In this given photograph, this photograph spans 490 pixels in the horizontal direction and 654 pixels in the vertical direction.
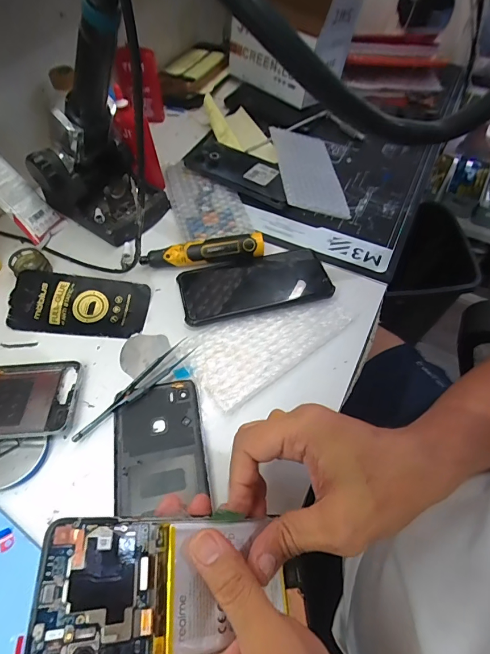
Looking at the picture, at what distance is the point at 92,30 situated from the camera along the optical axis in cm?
30.8

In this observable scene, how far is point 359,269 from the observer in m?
0.45

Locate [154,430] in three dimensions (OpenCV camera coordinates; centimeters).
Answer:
(-8.2, 9.4, 34.1)

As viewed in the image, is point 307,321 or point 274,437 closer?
point 274,437

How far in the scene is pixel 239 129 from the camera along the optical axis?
673mm

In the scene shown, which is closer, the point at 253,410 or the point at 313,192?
the point at 253,410

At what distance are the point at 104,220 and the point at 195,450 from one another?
319 millimetres

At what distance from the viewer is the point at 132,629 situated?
183 mm

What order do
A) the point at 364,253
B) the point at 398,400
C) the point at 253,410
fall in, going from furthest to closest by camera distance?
the point at 398,400 → the point at 364,253 → the point at 253,410

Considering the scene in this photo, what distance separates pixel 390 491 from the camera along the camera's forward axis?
21.4cm

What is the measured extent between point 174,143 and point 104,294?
13.94 inches

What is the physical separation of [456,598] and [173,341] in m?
0.31

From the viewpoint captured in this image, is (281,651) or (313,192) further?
(313,192)

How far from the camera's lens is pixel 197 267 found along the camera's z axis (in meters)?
0.44

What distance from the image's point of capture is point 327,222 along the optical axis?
49.6cm

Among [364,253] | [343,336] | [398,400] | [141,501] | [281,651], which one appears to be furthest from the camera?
[398,400]

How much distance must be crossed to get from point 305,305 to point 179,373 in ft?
0.51

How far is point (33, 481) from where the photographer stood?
31.6 centimetres

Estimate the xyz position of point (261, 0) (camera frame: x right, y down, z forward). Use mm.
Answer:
(11, -206, 238)

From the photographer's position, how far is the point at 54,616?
0.562 ft

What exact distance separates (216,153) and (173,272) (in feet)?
0.74

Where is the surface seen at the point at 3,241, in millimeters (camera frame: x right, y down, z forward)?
(-307, -108, 478)

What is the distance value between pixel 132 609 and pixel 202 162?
1.698 feet
